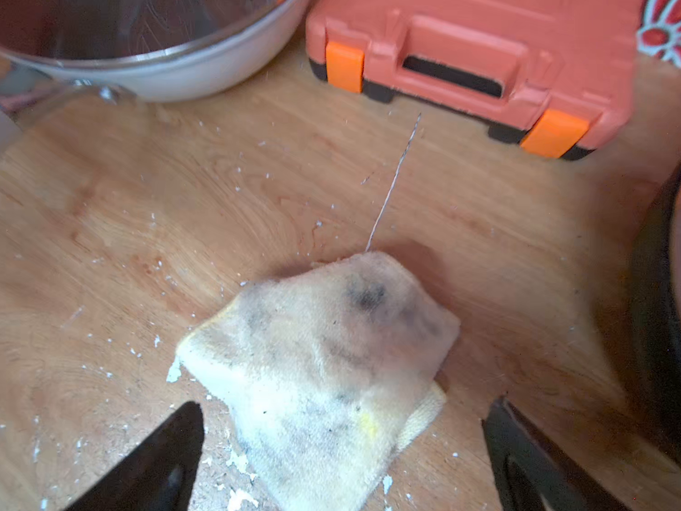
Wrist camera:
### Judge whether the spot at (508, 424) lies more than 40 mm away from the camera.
yep

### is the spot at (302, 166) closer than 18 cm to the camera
nope

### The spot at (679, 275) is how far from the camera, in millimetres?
roughly 150 mm

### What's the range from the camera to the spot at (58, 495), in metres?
roughly 0.211 m

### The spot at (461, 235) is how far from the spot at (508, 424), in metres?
roughly 0.189 m

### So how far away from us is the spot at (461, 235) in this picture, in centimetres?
roughly 25.5 cm

